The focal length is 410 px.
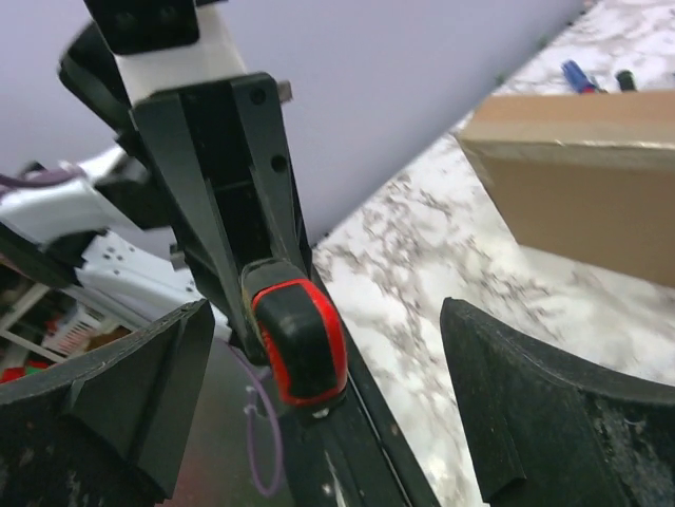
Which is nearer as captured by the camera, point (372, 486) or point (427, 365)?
point (372, 486)

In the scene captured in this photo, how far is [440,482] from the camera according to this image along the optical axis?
1.317ft

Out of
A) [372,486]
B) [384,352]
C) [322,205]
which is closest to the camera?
[372,486]

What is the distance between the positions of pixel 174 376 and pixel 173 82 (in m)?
0.145

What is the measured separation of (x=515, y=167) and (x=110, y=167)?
1.171ft

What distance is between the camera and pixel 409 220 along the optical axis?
2.213ft

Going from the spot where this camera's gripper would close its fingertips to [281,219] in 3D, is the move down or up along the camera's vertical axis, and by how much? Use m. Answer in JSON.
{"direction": "up", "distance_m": 0.036}

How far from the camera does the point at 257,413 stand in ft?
1.985

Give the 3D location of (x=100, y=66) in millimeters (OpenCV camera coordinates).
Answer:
(-137, -109, 234)

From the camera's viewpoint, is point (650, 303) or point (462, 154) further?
point (462, 154)

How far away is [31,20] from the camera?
0.529 meters

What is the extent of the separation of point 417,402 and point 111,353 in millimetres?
424

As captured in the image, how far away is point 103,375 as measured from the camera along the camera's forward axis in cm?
8.3

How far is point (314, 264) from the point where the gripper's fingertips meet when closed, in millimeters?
611

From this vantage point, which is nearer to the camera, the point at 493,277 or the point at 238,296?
the point at 238,296

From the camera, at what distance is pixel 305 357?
0.281ft

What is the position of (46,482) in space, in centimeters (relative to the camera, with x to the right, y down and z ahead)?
(-4.9, 3.7, 6.8)

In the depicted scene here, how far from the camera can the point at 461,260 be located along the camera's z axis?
55.7 centimetres

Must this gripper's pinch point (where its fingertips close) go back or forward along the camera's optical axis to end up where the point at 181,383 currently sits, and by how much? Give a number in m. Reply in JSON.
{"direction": "back", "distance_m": 0.026}

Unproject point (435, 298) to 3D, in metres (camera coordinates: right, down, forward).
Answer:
(0.124, 0.055, 0.545)

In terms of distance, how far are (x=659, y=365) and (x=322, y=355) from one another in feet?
1.284

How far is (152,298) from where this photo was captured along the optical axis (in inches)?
19.21

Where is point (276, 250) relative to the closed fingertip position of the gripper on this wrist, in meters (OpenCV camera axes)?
(-0.023, -0.022, 0.036)

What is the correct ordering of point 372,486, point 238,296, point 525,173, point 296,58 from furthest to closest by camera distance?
point 296,58, point 372,486, point 525,173, point 238,296

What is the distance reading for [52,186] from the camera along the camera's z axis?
37.8 centimetres

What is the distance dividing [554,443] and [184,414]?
101 mm

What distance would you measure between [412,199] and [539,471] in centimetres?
64.6
